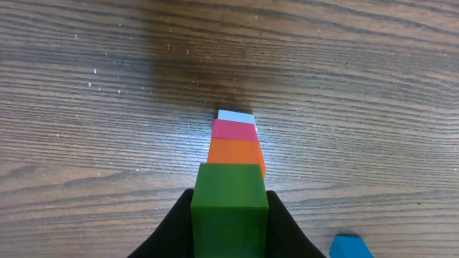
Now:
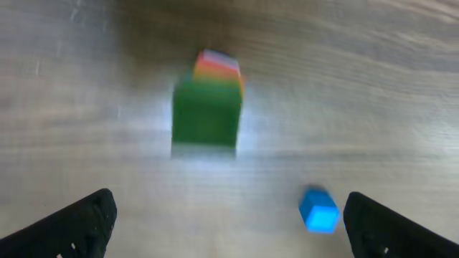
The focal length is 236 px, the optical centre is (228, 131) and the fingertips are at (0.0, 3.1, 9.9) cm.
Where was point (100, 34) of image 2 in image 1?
[115, 101]
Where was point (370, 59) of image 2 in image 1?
[397, 102]
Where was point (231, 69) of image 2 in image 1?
[248, 128]
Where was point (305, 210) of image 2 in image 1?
[335, 257]
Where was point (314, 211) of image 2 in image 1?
out of view
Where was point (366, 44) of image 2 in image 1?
[392, 88]
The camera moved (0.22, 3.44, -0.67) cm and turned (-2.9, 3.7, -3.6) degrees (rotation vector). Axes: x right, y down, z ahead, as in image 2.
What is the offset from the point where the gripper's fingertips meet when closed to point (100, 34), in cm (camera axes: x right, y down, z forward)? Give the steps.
Same point in image 1: (115, 101)
Lens distortion: small
With the camera's turn undone = (115, 101) rotated by (2.9, -3.7, 3.6) degrees = (97, 80)
Parallax in y = 80 - 34 = 46 px
Pixels from centre = 80 - 131 = -51 px
Depth = (focal length * move down - pixels from centre * move ahead) / parallax = (236 * 3.44 - (-51) * (-0.67)) / 46 = (811.84 - 34.17) / 46 = 777.67 / 46 = 16.9 cm
Right of the camera = (x - centre x) * depth / focal length = (100 - 228) * 16.9 / 236 = -9.2 cm
Down from the camera = (y - centre y) * depth / focal length = (34 - 131) * 16.9 / 236 = -6.9 cm
From the fingertips = (right, down, depth) - fingertips = (-9.2, -6.9, 16.9) - (0.0, 3.1, 9.9) = (-9.2, -10.0, 7.0) cm
If I closed now, would that point be between the fingertips? no
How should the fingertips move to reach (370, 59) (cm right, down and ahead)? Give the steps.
Same point in image 1: (397, 102)
Lens distortion: small
With the camera's turn undone = (397, 102) rotated by (2.9, -3.7, 3.6) degrees = (378, 101)
Parallax in y = 101 - 59 = 42 px
Pixels from centre = 101 - 131 = -30 px
Depth = (focal length * move down - pixels from centre * move ahead) / parallax = (236 * 3.44 - (-30) * (-0.67)) / 42 = (811.84 - 20.1) / 42 = 791.74 / 42 = 18.9 cm
Right of the camera ≈ 11.5 cm
Down from the camera ≈ -5.9 cm
From the fingertips = (right, down, depth) - fingertips = (11.5, -5.9, 18.9) - (0.0, 3.1, 9.9) = (11.5, -9.0, 9.0) cm
If I closed now, would that point be between the fingertips? no
